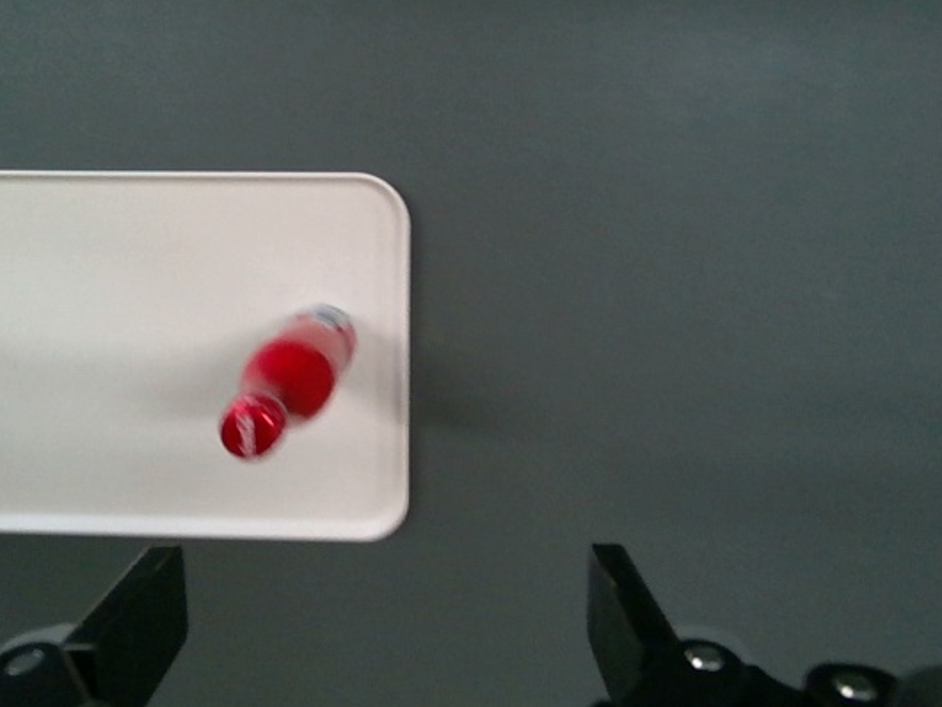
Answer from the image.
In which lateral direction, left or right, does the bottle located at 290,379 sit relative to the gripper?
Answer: Hmm, left.
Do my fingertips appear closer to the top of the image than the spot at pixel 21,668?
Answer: Yep.
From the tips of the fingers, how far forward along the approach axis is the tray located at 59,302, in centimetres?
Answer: Something like 34.0 centimetres.
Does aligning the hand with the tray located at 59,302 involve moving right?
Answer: nope
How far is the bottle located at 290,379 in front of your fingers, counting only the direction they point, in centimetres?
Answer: 20.5 centimetres in the pointing direction.
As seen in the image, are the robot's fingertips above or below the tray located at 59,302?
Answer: In the image, the robot's fingertips are below the tray located at 59,302.
